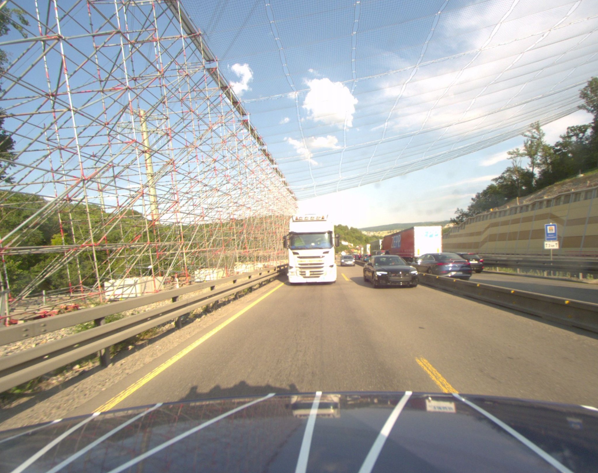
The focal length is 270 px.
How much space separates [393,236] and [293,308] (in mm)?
27090

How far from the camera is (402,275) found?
11636mm

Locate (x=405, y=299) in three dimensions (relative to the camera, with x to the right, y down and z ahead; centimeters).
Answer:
(369, 218, 874)

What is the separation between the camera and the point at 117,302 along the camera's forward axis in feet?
38.2

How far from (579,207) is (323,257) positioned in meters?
70.5

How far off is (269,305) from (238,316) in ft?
5.28

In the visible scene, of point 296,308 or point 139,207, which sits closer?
point 296,308

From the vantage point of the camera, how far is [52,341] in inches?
129

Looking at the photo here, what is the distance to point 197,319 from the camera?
708 cm

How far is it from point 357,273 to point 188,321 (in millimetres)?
15777

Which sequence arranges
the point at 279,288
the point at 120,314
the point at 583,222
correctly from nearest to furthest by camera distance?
the point at 120,314, the point at 279,288, the point at 583,222

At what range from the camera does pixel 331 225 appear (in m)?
16.3

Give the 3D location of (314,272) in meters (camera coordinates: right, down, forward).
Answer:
(0.81, 1.78, 12.94)

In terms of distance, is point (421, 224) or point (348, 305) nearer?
point (348, 305)

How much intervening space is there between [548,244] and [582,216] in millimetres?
60124

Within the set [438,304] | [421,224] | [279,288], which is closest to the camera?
[438,304]

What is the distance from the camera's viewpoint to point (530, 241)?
213 feet

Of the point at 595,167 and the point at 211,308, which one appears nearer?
the point at 211,308

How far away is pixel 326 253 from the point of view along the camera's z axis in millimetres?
14139

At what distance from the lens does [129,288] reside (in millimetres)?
11771

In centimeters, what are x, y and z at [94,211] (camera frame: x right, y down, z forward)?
(-1004, -118, 1419)

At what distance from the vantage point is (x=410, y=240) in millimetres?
25193

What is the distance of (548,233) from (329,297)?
12847 millimetres
